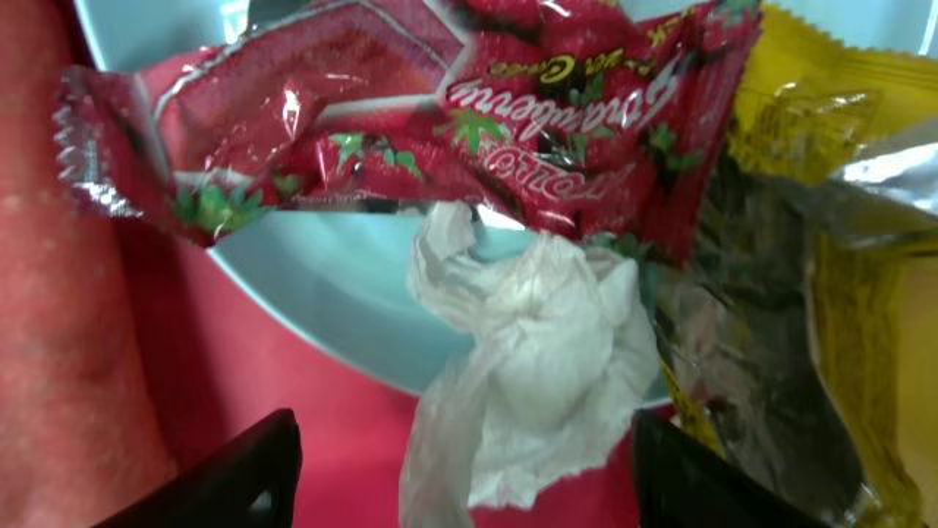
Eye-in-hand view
The lateral offset of the plate @ x=317, y=263 from the gripper fingertips is 3.4 cm to the left.
The lateral offset of the red wrapper @ x=525, y=109 from the gripper fingertips is 1.1 cm to the right.
In the end effector frame, the vertical misalignment between the approach axis and the plate @ x=317, y=263 is 2.5 cm up.
The plate @ x=317, y=263 has a depth from the camera of 10.7 cm.
